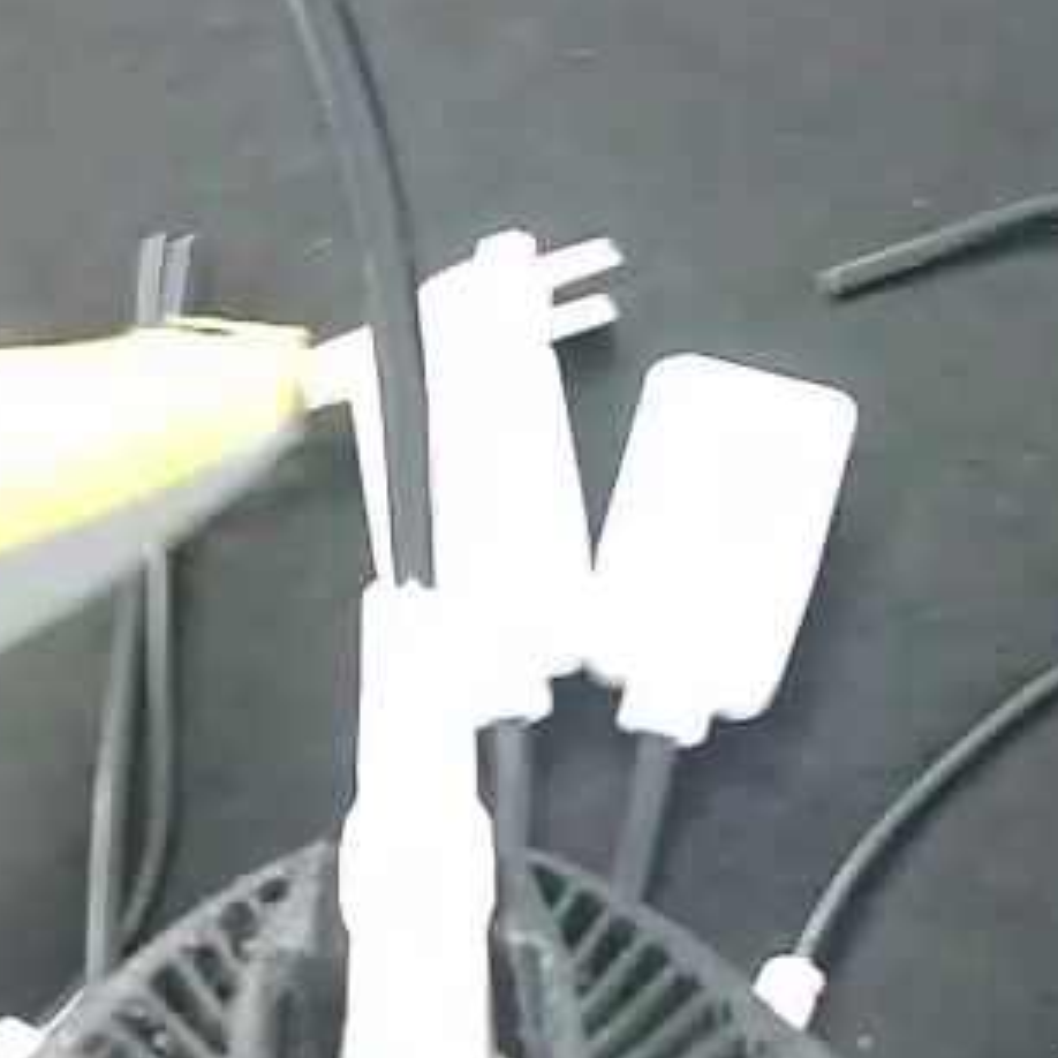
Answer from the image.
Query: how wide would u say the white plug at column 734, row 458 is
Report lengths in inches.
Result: 1.2 inches
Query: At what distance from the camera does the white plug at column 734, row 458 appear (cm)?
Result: 22.8 centimetres
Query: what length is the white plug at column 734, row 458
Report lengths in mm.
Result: 56 millimetres
